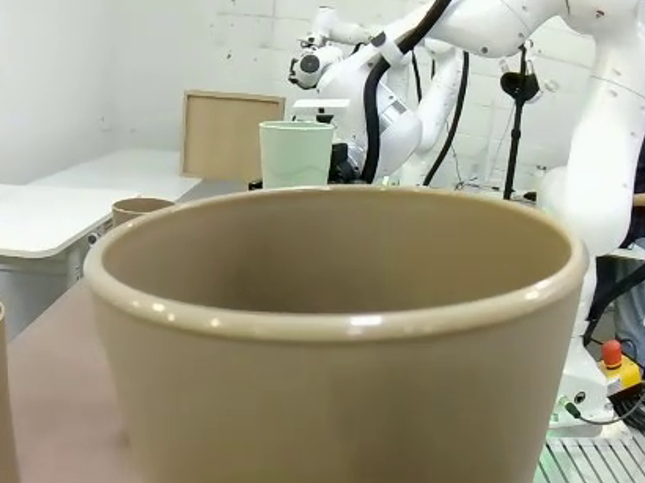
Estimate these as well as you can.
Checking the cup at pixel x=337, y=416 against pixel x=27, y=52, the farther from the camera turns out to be pixel x=27, y=52.
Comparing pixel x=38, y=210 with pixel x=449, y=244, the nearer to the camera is pixel x=449, y=244.
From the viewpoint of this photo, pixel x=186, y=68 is 11.4 feet away.
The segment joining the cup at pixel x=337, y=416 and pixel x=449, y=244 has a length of 0.2 feet.
